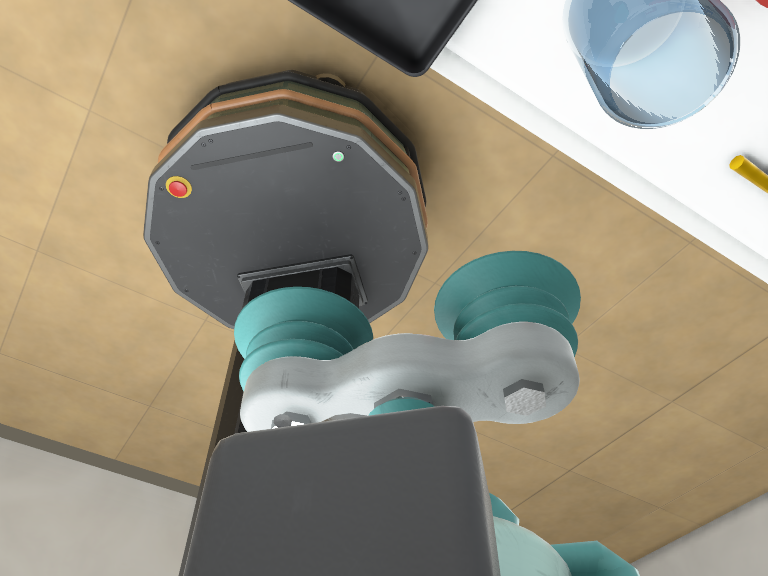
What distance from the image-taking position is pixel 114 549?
2.16 metres

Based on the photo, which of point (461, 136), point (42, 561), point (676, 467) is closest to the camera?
point (461, 136)

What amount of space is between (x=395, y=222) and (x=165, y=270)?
0.49m

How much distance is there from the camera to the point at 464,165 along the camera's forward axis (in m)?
1.49

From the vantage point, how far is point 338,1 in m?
0.41

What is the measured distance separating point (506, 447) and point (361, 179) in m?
1.31

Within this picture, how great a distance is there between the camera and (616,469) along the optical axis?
2.30 m

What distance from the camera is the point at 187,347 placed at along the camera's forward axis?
189.7 centimetres

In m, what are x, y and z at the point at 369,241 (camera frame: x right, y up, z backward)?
(-0.029, 0.092, -1.317)

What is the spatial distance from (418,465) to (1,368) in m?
2.22

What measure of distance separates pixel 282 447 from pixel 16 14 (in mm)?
1488

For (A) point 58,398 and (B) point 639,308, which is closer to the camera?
(B) point 639,308

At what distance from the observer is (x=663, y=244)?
1640 millimetres

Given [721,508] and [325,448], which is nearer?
[325,448]

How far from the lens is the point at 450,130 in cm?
143.5

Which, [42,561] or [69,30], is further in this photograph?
[42,561]

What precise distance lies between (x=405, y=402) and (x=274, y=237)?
121.0cm

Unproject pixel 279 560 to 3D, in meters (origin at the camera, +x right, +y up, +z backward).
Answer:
(-0.010, -0.027, -0.066)

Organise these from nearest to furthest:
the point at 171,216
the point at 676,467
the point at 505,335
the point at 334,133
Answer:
the point at 505,335 < the point at 334,133 < the point at 171,216 < the point at 676,467

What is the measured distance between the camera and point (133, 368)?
1.96 m

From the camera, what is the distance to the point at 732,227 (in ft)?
1.75

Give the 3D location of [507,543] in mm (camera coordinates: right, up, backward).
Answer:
(17, -35, -90)

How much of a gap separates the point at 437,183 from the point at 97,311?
991 mm
